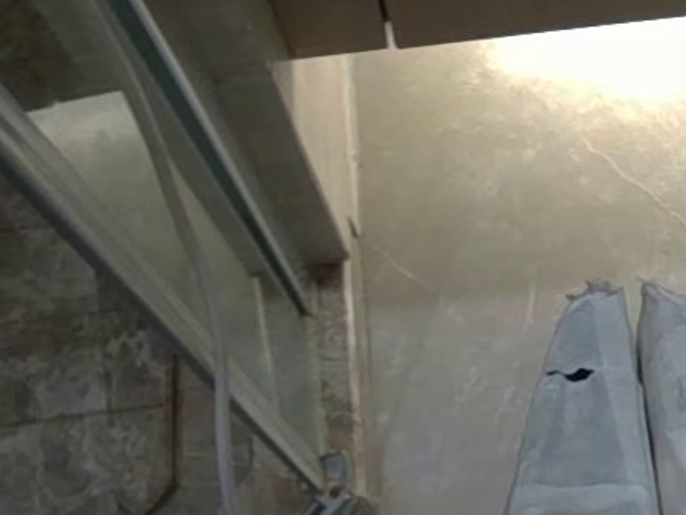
the depth at point (x=117, y=229), in centimeters? Digits only.
38.2

Please estimate how far point (x=117, y=229) lies from point (x=486, y=438). I need it in centimeters. Digits only.
39.6

From this vantage point, how far off is point (x=647, y=186), in centimeters? Digits only.
78.1

Is the distance from the camera to point (x=22, y=92) greater than the distance to point (x=112, y=470)?
no

